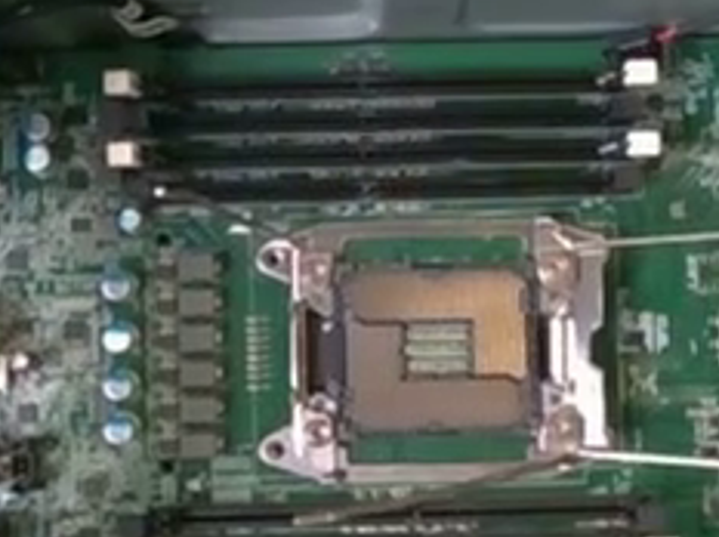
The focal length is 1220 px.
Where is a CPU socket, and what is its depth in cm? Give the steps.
Position in the image: (442, 365)
Endpoints: (293, 353), (589, 348)
Apparent size = √((589 − 293)² + (353 − 348)²) = 296 px
Physical size ≈ 8.6 cm
Depth = focal length × physical size / apparent size = 1220 × 8.6 / 296 = 35.4 cm
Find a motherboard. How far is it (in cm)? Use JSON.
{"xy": [381, 374], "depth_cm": 35.5}
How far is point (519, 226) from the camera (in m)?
0.358
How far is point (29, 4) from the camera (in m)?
0.310
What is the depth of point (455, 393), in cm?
35.5
